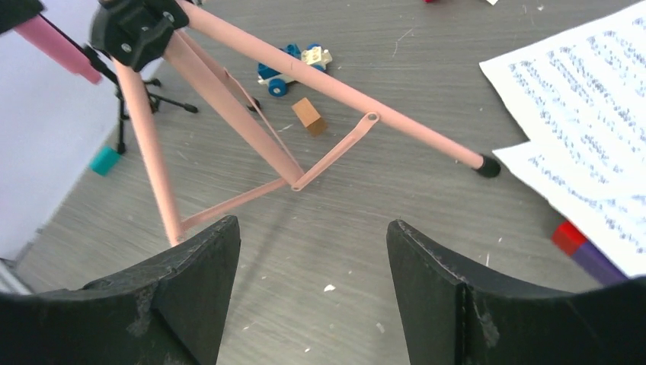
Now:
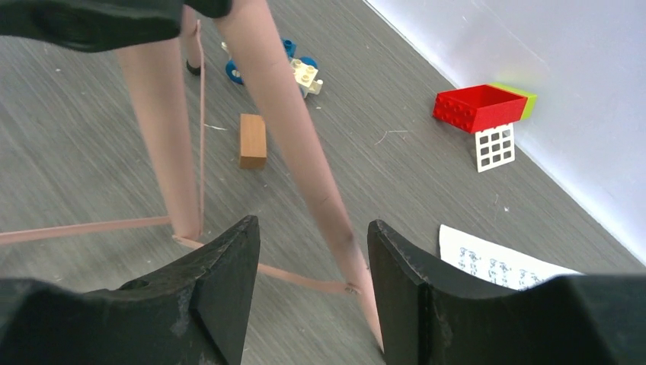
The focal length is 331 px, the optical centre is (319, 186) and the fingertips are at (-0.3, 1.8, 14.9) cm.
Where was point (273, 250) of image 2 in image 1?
[360, 164]
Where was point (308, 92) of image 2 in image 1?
[325, 63]
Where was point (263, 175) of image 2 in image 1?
[330, 130]
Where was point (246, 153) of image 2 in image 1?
[308, 125]
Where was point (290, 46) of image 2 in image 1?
[293, 47]
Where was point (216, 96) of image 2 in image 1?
[275, 112]
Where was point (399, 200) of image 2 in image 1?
[434, 74]
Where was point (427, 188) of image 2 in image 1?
[453, 50]
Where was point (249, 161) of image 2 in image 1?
[314, 128]
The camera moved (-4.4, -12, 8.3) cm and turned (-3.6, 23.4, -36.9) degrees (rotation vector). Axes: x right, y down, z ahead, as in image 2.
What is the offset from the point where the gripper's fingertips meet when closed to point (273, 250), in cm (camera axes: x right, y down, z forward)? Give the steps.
In image 1: (360, 164)
Lens distortion: small
Corrected for the turn = (360, 164) rotated by (3.6, -23.4, 36.9) degrees = (244, 130)
Shift in y = 130 − 250 = -120 px
Pixels from centre = 130 − 186 = -56 px
Depth = (focal length × move down − pixels from centre × move ahead) ÷ shift = (331 × (-12) − (-56) × 8.3) ÷ (-120) = (-3972 − (-464.8)) ÷ (-120) = -3507.2 ÷ (-120) = 29.2 cm
Right of the camera = (x − centre x) × depth ÷ focal length = (273 − 319) × 29.2 ÷ 331 = -4.1 cm
Down from the camera = (y − centre y) × depth ÷ focal length = (250 − 186) × 29.2 ÷ 331 = 5.6 cm
Offset = (right, down, depth) − fingertips = (-4.1, 5.6, 29.2) − (-0.3, 1.8, 14.9) = (-3.8, 3.8, 14.3) cm
Would the fingertips close on that exact spot? no
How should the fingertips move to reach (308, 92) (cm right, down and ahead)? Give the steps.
In image 1: (325, 63)
Lens distortion: small
Corrected for the turn = (325, 63) rotated by (3.6, -23.4, 36.9) degrees = (279, 23)
Shift in y = 23 − 92 = -69 px
Pixels from centre = 23 − 186 = -163 px
Depth = (focal length × move down − pixels from centre × move ahead) ÷ shift = (331 × (-12) − (-163) × 8.3) ÷ (-69) = (-3972 − (-1352.9)) ÷ (-69) = -2619.1 ÷ (-69) = 38.0 cm
Right of the camera = (x − centre x) × depth ÷ focal length = (308 − 319) × 38.0 ÷ 331 = -1.3 cm
Down from the camera = (y − centre y) × depth ÷ focal length = (92 − 186) × 38.0 ÷ 331 = -10.8 cm
Offset = (right, down, depth) − fingertips = (-1.3, -10.8, 38.0) − (-0.3, 1.8, 14.9) = (-1.0, -12.6, 23.1) cm
Would the fingertips close on that exact spot? no
